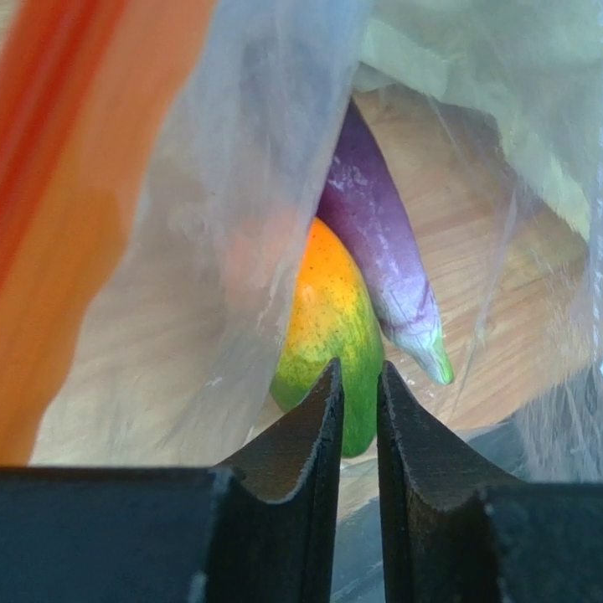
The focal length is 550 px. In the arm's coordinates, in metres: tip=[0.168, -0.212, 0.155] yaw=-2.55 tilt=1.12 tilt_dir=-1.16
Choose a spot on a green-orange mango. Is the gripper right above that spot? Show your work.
Green-orange mango: at (329, 329)
Where the gripper would land: (263, 397)
Offset right in the image ≈ 0.008 m
Offset up in the image ≈ 0.022 m
Image right, in the arm's axes = (cos(yaw), sin(yaw)) = (cos(-2.55), sin(-2.55)) = (-0.830, -0.558)
Image up, in the arm's axes = (-sin(yaw), cos(yaw)) = (0.558, -0.830)
Move = offset right · image right + offset up · image up = 0.008 · (-0.830, -0.558) + 0.022 · (0.558, -0.830) = (0.006, -0.023) m
New position = tip + move = (0.168, -0.212) + (0.006, -0.023) = (0.174, -0.235) m
Distance to move = √(0.006² + (-0.023)²) = 0.024 m
Lined up (within 0.02 m)? 0.024 ≥ 0.02, so no
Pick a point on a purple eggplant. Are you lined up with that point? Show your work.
Purple eggplant: at (380, 232)
Where the gripper would land: (263, 397)
Offset right in the image ≈ 0.037 m
Offset up in the image ≈ 0.071 m
Image right, in the arm's axes = (cos(yaw), sin(yaw)) = (cos(-2.55), sin(-2.55)) = (-0.830, -0.558)
Image up, in the arm's axes = (-sin(yaw), cos(yaw)) = (0.558, -0.830)
Move = offset right · image right + offset up · image up = 0.037 · (-0.830, -0.558) + 0.071 · (0.558, -0.830) = (0.009, -0.080) m
New position = tip + move = (0.168, -0.212) + (0.009, -0.080) = (0.177, -0.292) m
Distance to move = √(0.009² + (-0.080)²) = 0.081 m
Lined up (within 0.02 m)? 0.081 ≥ 0.02, so no
